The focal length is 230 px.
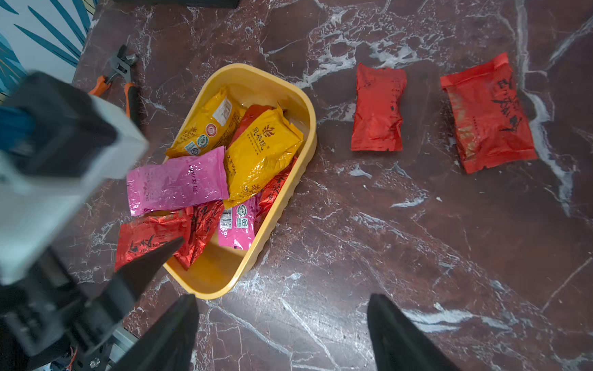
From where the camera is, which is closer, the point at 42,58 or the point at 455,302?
the point at 455,302

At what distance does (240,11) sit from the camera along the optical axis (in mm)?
362

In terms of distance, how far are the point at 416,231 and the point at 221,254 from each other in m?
0.244

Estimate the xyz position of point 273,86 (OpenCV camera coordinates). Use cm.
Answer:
(-2.9, -11.0, 26.7)

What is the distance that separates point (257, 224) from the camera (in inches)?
10.93

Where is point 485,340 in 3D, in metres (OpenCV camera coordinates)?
(0.176, 0.135, 0.236)

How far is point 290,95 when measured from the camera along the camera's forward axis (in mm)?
262

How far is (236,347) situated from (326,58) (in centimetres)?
37.7

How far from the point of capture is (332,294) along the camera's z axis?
277 mm

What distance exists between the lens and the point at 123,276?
13.7cm

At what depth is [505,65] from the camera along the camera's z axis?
22.6cm

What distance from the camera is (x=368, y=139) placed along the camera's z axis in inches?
10.36

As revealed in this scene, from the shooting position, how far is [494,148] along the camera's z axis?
0.233 m

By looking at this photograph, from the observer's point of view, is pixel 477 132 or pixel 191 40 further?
pixel 191 40

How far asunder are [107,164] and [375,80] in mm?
264

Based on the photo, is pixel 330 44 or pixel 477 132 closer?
pixel 477 132

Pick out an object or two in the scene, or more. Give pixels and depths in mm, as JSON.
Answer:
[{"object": "red bag", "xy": [377, 112], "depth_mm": 254}, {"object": "marble table", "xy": [419, 238], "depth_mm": 259}]

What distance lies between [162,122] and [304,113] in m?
0.266
